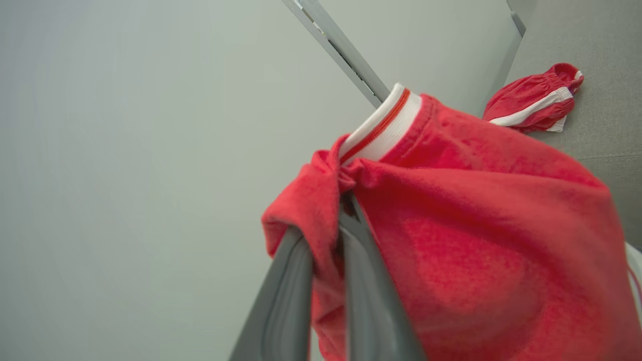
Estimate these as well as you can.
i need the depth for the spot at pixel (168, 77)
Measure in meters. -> ~0.45 m
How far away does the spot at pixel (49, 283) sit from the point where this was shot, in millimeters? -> ~349 mm
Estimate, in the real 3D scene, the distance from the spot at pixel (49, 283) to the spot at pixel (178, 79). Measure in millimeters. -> ~393 mm
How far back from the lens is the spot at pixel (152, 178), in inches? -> ~17 in
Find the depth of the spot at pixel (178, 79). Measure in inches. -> ~18 in
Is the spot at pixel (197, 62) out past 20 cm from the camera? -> yes
